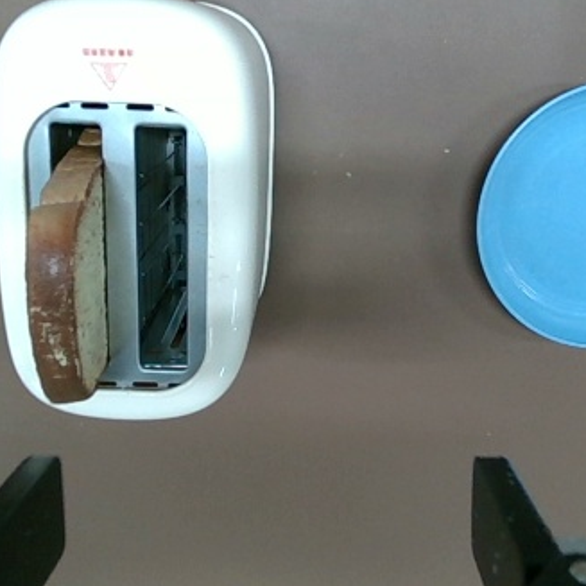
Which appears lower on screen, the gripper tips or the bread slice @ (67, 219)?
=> The gripper tips.
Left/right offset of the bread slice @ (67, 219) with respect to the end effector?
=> 9.2 centimeters to the left.
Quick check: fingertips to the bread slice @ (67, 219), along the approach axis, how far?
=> 12.8 centimeters.
